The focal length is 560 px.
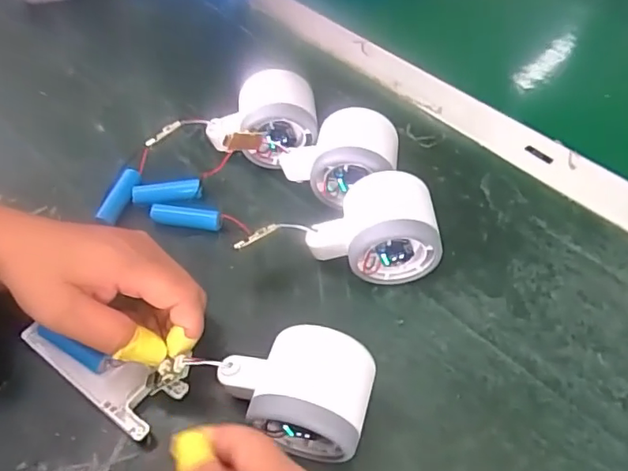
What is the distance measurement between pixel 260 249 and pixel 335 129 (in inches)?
4.00

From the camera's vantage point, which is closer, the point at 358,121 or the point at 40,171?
the point at 358,121

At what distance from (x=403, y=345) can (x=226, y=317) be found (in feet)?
0.380

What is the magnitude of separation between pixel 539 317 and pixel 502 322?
0.99 inches

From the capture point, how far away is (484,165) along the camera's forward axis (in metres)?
0.429

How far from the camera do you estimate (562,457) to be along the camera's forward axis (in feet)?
1.005

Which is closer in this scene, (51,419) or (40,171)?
(51,419)

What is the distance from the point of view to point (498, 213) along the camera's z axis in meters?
0.403

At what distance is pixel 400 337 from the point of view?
13.82 inches

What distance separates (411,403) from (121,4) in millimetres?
511

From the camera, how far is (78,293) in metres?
0.304

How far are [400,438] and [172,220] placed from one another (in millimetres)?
215

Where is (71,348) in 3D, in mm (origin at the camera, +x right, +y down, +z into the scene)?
(-145, 68, 338)

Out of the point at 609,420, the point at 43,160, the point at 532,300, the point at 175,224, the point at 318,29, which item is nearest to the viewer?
the point at 609,420

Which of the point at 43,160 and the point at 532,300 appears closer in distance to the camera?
the point at 532,300

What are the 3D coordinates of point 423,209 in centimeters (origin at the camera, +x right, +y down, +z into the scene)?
(7.1, -1.7, 36.1)

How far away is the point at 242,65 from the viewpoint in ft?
1.672

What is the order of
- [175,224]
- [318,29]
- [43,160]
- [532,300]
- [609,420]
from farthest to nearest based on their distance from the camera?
[318,29]
[43,160]
[175,224]
[532,300]
[609,420]

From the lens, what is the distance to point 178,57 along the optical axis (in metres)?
0.526

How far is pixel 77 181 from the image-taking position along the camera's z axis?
0.433 meters

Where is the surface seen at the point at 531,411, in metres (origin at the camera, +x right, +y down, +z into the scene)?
(0.126, 0.102, 0.322)

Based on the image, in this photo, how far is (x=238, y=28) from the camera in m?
0.541

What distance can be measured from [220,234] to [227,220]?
11 mm
